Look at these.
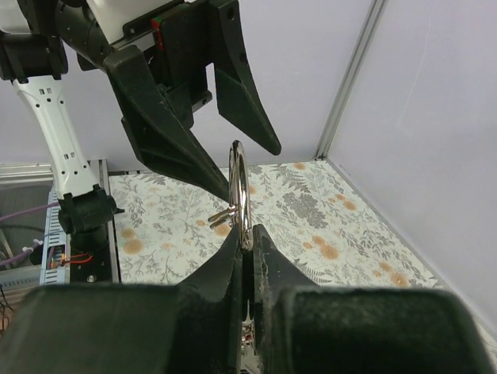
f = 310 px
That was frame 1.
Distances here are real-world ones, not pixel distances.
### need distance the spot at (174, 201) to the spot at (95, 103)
Straight line: 0.309 metres.

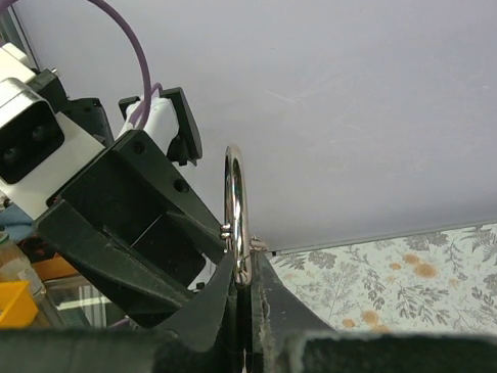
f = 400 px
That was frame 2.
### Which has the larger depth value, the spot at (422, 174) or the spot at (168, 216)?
The more distant is the spot at (422, 174).

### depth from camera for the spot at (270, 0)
It's roughly 0.702 metres from the lens.

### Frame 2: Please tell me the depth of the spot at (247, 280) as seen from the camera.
It's 0.109 metres away.

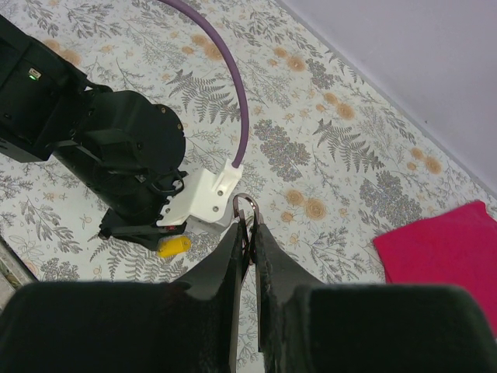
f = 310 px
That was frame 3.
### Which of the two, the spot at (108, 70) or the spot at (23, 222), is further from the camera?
The spot at (108, 70) is further away.

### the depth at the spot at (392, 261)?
The spot at (392, 261) sits about 0.507 metres away.

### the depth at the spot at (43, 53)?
That's 0.224 metres.

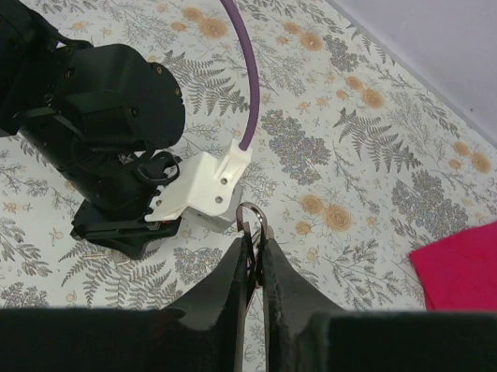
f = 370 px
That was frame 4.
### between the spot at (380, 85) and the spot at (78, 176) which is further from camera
the spot at (380, 85)

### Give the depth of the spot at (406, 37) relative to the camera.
The camera is 0.668 metres from the spot at (406, 37).

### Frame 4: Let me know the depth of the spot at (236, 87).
Its depth is about 0.565 metres.

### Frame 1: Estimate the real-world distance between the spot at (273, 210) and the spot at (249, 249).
Estimated: 0.725 metres.

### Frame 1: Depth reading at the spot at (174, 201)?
Depth: 0.785 metres.

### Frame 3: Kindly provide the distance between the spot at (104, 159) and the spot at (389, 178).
Looks like 0.516 metres.

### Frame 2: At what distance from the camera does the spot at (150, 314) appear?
0.226 metres.

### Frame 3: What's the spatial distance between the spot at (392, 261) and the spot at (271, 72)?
Around 0.426 metres.

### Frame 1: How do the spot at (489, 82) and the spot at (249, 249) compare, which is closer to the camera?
That's the spot at (249, 249).

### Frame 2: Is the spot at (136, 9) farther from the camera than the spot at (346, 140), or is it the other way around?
The spot at (346, 140) lies farther out.

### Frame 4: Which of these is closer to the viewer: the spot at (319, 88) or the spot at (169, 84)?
The spot at (169, 84), it seems.

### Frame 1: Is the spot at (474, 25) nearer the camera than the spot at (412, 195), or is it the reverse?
Going with the spot at (474, 25).

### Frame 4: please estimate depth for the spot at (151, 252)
Around 0.436 metres.

